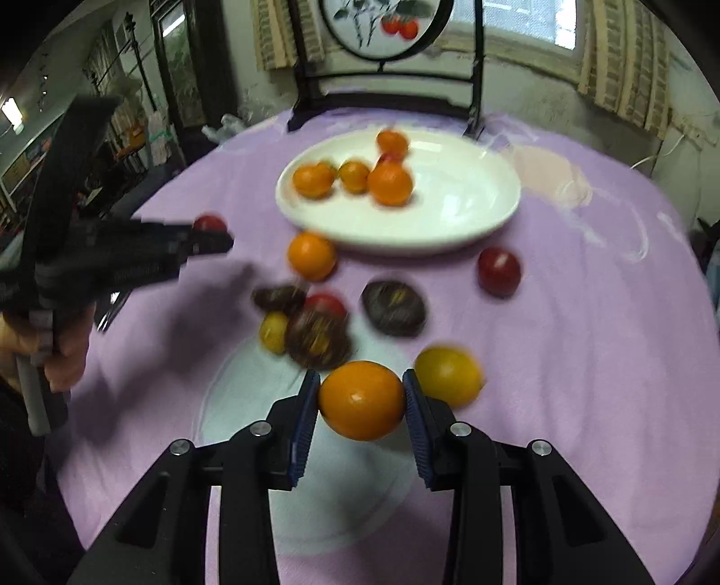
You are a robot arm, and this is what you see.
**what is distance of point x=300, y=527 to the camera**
121 mm

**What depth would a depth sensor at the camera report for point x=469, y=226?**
233 mm

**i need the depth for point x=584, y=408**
136 mm

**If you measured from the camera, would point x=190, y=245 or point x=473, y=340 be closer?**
Point x=190, y=245

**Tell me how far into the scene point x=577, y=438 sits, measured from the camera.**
125 mm

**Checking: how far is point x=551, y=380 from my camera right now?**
153 mm

